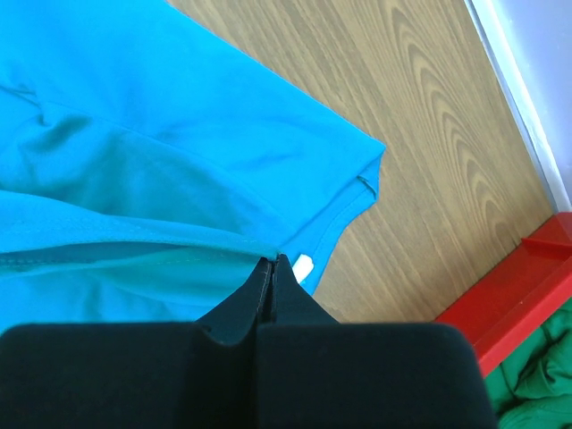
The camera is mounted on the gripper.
Query: the depth at the spot at pixel column 71, row 19? Tell me briefly.
Result: It's roughly 8.1 inches from the lens.
Query: Checking: how far is the spot at pixel column 286, row 147 from my camera right now? Tell me briefly.
Result: Its depth is about 9.9 inches.
Query: The spot at pixel column 49, row 317 — depth? Tell me briefly.
Result: It's roughly 8.9 inches from the lens.
Query: Could you check which is nearer to the camera, the spot at pixel column 466, row 113 or the spot at pixel column 141, row 39? Tell me briefly.
Result: Pretty sure it's the spot at pixel column 141, row 39.
Query: is the spot at pixel column 27, row 374 nearer to camera compared to the spot at pixel column 309, row 284
Write 1 for yes and 0 for no.
Result: 1
